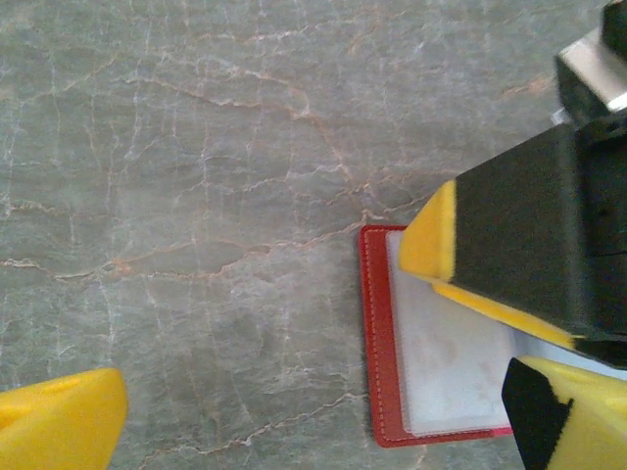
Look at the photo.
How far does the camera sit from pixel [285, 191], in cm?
approx. 20.1 cm
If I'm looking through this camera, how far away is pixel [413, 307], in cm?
approx. 19.4 cm
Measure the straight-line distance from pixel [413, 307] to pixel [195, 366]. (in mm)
approx. 109 mm
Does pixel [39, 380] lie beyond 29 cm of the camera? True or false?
false
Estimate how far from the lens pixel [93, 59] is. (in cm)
approx. 20.2 cm
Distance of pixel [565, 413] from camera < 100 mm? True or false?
true
